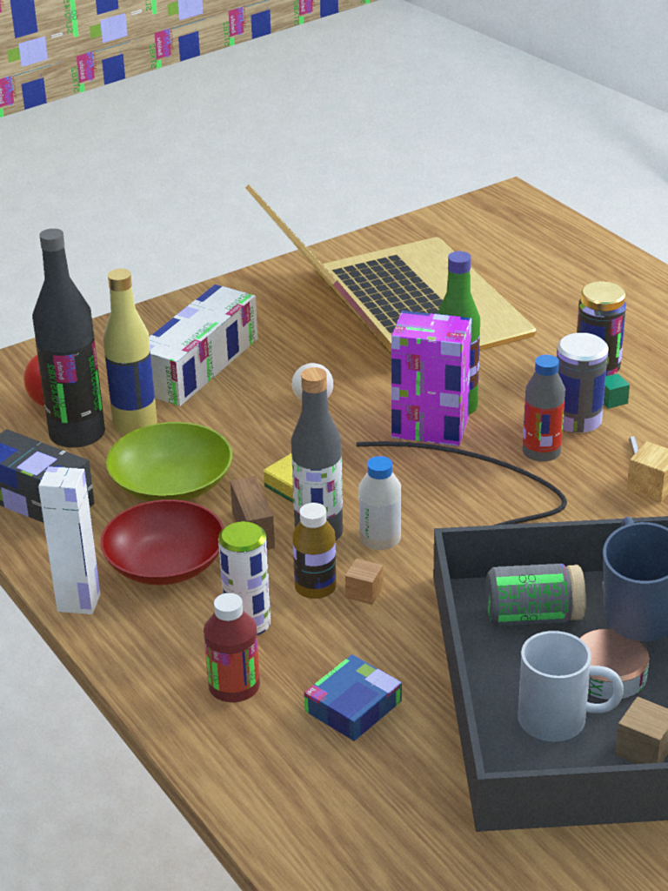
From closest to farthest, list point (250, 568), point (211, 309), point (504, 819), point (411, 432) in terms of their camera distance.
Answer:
point (504, 819) < point (250, 568) < point (411, 432) < point (211, 309)

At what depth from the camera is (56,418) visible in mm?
2257

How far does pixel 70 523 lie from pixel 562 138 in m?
3.199

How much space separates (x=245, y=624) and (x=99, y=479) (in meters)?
0.460

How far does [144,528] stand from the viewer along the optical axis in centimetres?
210.9

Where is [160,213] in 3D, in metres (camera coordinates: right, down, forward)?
(-0.458, -0.611, 4.507)

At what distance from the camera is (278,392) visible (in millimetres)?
2379

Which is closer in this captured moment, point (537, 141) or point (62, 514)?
point (62, 514)

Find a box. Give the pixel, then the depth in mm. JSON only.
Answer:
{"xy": [352, 697], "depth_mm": 1837}

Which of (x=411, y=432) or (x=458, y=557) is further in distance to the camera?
(x=411, y=432)

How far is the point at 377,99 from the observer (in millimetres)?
5074

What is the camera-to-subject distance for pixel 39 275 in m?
4.250

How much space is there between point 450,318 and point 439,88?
3.051 metres

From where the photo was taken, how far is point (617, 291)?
234.1cm

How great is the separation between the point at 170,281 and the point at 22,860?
6.041 ft

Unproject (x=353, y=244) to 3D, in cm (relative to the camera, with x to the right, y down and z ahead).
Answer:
(3.1, -31.9, 272.3)

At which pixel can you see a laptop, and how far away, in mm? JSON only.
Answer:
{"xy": [407, 287], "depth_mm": 2584}

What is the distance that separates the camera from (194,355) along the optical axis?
2350mm

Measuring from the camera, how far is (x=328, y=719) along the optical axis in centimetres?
183.7
